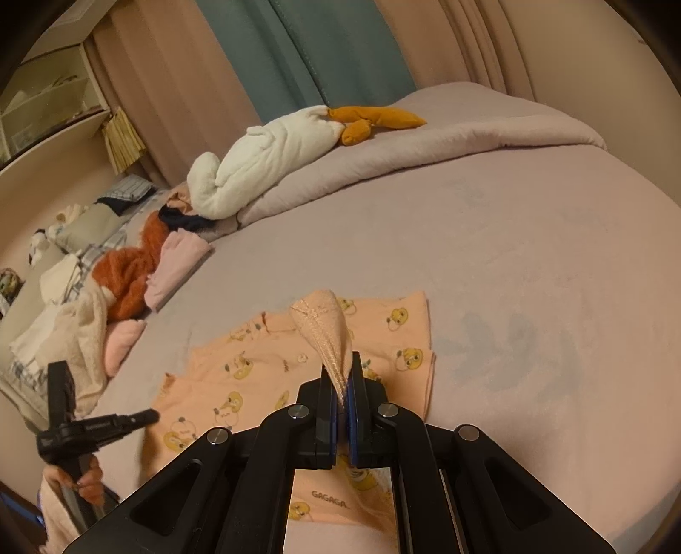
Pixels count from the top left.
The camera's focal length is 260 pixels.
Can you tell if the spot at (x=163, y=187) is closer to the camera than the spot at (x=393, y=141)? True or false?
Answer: False.
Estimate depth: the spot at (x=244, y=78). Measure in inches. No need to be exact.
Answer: 38 in.
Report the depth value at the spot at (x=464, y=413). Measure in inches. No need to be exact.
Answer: 7 in.
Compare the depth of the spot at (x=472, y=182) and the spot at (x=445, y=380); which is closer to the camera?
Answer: The spot at (x=445, y=380).
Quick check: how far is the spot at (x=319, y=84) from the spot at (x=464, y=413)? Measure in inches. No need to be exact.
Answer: 55 in.
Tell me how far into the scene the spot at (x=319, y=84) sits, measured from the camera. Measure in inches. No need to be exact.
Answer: 39 in.
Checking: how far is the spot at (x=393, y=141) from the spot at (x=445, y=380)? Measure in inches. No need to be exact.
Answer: 22 in.
